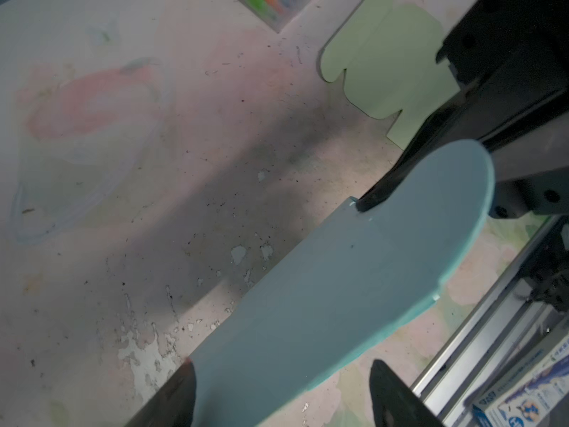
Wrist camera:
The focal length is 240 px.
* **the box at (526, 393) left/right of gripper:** right
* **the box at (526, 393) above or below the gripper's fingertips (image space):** below
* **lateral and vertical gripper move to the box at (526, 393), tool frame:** 29 centimeters right and 20 centimeters down
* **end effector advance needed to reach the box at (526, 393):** 11 centimeters
